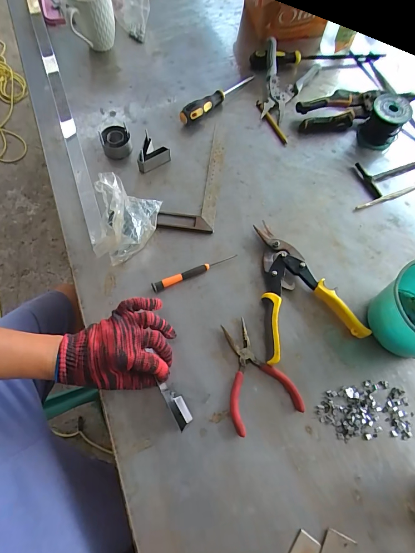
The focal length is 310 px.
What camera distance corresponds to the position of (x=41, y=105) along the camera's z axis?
0.623 meters

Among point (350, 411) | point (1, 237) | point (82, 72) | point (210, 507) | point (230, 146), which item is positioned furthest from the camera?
point (1, 237)

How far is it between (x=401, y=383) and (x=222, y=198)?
1.324 feet

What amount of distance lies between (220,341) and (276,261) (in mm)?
156

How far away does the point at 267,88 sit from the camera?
2.153 feet

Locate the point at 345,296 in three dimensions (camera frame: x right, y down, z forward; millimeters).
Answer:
(226, 32, 508)

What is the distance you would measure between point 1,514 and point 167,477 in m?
0.187

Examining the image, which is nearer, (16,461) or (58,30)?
(16,461)

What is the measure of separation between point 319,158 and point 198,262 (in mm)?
325

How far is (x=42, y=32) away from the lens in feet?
2.283

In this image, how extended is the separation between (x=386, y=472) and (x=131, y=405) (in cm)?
35.2

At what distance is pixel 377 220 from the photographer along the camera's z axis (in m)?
0.551

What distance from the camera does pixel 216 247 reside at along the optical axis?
0.523 metres

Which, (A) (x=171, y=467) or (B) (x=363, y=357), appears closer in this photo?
(A) (x=171, y=467)

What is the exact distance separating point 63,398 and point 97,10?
0.871m

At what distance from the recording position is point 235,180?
574 mm

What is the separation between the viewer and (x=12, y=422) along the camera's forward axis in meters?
0.436

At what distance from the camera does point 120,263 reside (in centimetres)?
50.2

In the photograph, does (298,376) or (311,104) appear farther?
(311,104)

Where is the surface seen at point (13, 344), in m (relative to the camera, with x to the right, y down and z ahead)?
(-0.232, 0.081, 0.371)

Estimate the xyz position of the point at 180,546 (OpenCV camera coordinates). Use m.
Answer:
(-0.033, 0.327, 0.376)

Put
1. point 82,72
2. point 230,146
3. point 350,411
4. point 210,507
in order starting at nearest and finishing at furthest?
point 210,507
point 350,411
point 230,146
point 82,72

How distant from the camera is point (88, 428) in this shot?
1.083 metres
